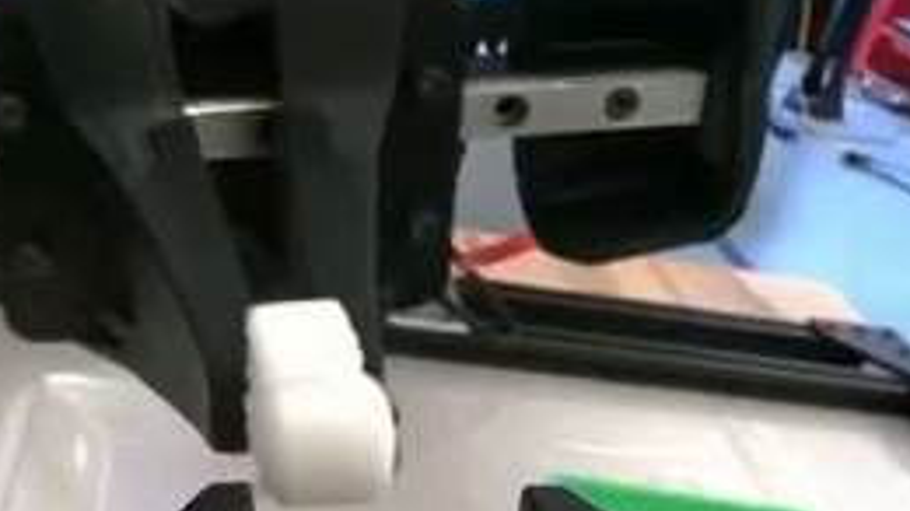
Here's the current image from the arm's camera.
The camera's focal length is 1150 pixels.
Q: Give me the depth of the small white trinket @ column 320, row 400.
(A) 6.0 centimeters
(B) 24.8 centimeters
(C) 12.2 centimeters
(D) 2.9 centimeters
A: (C)
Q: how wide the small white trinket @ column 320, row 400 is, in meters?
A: 0.016 meters
